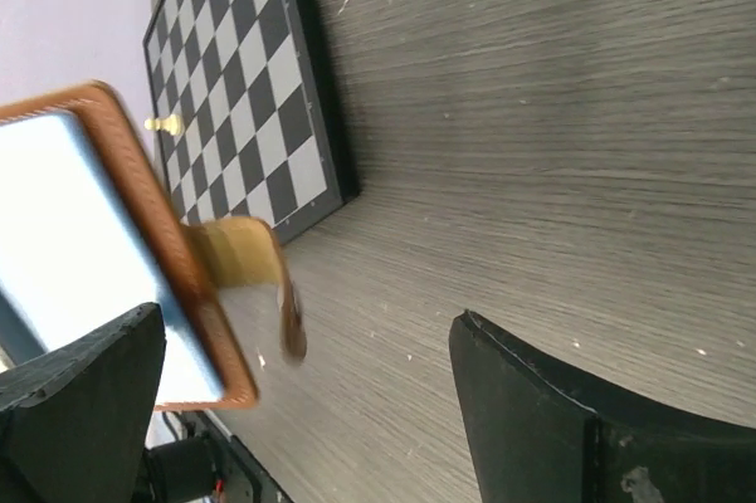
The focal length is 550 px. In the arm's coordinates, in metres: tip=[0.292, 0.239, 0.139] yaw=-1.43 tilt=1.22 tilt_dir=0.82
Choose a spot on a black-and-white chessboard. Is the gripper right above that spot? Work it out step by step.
Black-and-white chessboard: pixel (257, 161)
Going straight down, the gripper lands at: (582, 292)
Gap right in the image ≈ -0.240 m
Gap up in the image ≈ 0.071 m
Image right, in the arm's axes = (cos(yaw), sin(yaw)) = (cos(-1.43), sin(-1.43)) = (0.140, -0.990)
Image up, in the arm's axes = (-sin(yaw), cos(yaw)) = (0.990, 0.140)
Move = gap right · image right + gap up · image up = -0.240 · (0.140, -0.990) + 0.071 · (0.990, 0.140) = (0.037, 0.248) m
New position = tip + move = (0.292, 0.239) + (0.037, 0.248) = (0.329, 0.487) m
Length of the move = √(0.037² + 0.248²) = 0.251 m
Lined up (within 0.02 m)? 0.251 ≥ 0.02, so no
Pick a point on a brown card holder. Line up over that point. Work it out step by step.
Brown card holder: pixel (215, 255)
Going straight down, the gripper lands at: (582, 292)
Gap right in the image ≈ -0.009 m
Gap up in the image ≈ 0.018 m
Image right, in the arm's axes = (cos(yaw), sin(yaw)) = (cos(-1.43), sin(-1.43)) = (0.140, -0.990)
Image up, in the arm's axes = (-sin(yaw), cos(yaw)) = (0.990, 0.140)
Move = gap right · image right + gap up · image up = -0.009 · (0.140, -0.990) + 0.018 · (0.990, 0.140) = (0.017, 0.011) m
New position = tip + move = (0.292, 0.239) + (0.017, 0.011) = (0.309, 0.250) m
Length of the move = √(0.017² + 0.011²) = 0.02025 m
Lined up already (within 0.02 m)? 0.02025 ≥ 0.02, so no
